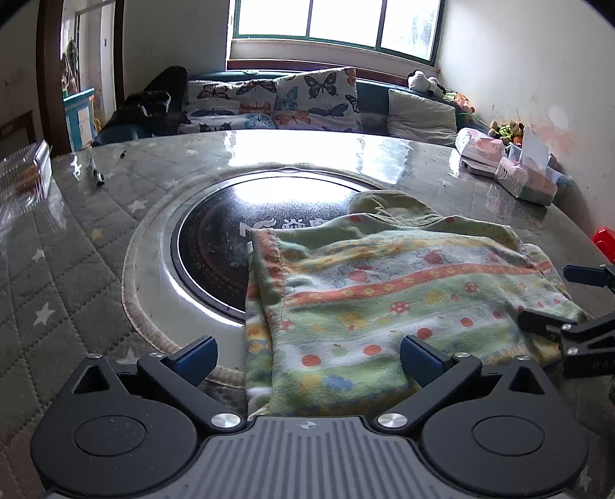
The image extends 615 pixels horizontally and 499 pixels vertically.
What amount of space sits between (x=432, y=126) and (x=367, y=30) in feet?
4.442

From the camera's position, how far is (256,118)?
152.9 centimetres

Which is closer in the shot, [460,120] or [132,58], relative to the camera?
[132,58]

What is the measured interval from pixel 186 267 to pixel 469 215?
34.3cm

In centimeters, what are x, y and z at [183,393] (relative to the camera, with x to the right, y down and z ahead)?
(-3.6, 3.5, 7.1)

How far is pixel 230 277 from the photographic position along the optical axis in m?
0.215

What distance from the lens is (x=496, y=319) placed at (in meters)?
0.172

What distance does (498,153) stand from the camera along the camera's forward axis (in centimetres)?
52.7

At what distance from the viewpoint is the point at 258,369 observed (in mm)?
149

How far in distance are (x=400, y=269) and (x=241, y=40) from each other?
8.743 feet

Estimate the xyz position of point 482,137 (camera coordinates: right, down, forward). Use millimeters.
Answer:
(414, -320, 542)

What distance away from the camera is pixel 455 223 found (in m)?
0.269

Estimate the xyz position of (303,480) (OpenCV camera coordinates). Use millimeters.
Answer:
(-1, 39, 42)

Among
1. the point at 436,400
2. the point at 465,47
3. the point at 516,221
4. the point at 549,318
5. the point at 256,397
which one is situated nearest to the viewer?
the point at 436,400

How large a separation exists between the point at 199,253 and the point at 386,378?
0.179 metres

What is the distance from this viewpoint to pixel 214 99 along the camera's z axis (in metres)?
1.485

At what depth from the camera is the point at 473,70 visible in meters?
1.801

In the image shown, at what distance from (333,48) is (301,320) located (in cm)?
277.1

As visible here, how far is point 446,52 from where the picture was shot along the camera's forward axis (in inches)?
80.86

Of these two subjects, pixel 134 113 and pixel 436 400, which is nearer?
pixel 436 400

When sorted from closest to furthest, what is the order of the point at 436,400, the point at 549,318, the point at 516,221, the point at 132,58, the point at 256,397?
the point at 436,400 < the point at 256,397 < the point at 549,318 < the point at 516,221 < the point at 132,58

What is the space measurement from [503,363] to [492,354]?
1.1 centimetres

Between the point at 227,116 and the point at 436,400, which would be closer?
the point at 436,400
